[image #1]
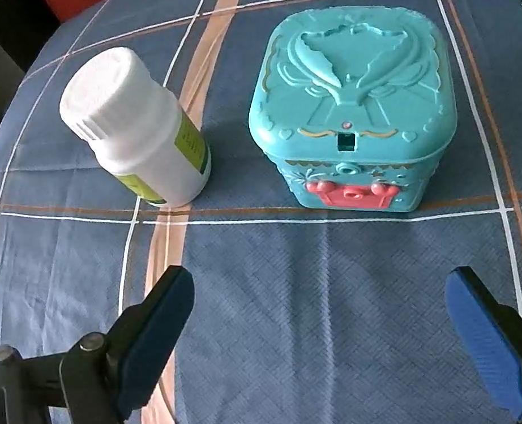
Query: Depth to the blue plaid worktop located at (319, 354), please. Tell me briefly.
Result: 16.5 centimetres, roughly.
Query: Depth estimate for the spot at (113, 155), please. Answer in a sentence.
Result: The depth is 17.3 centimetres.
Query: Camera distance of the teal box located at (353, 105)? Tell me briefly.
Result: Approximately 11.8 centimetres.
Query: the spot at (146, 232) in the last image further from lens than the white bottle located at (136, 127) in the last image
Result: Yep.
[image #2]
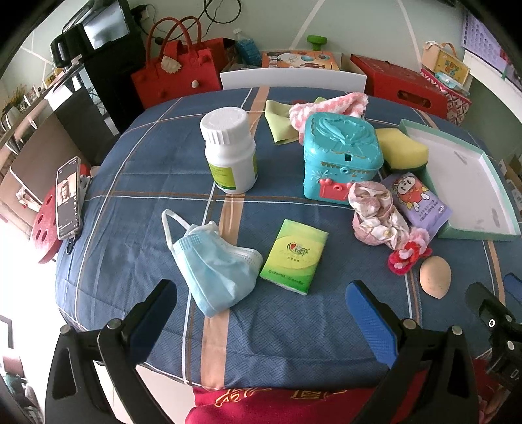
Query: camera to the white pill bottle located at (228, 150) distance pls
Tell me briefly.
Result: Maybe 19.4 centimetres.
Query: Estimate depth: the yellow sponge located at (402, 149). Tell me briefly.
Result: Close to 20.2 centimetres.
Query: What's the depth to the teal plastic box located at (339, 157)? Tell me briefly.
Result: About 16.4 centimetres from the camera.
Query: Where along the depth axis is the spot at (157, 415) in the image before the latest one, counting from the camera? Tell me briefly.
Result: 17.8 centimetres, roughly.
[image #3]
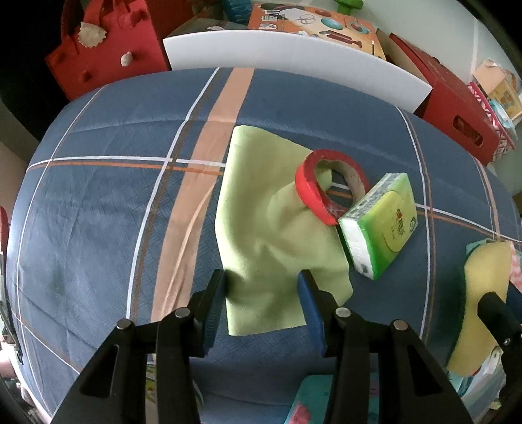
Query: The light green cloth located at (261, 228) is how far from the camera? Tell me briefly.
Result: Estimated at 12.3 centimetres.
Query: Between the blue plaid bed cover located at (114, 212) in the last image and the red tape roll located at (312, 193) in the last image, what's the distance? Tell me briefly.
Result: Estimated: 15.0 centimetres.
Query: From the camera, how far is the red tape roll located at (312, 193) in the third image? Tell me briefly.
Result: Close to 12.0 centimetres.
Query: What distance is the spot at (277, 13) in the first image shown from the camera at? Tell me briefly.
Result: Maybe 27.6 centimetres.
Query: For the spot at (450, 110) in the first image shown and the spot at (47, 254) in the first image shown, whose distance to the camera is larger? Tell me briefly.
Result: Farther: the spot at (47, 254) in the first image shown
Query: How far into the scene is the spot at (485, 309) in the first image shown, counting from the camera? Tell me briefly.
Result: About 7.7 centimetres.
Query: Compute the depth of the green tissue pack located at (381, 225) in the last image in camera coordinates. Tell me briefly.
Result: Estimated at 10.2 centimetres.
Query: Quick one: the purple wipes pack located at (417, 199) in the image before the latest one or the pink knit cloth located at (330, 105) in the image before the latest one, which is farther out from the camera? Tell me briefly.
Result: Probably the pink knit cloth.
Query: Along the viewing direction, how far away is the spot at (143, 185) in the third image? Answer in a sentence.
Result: I'd estimate 13.7 centimetres.
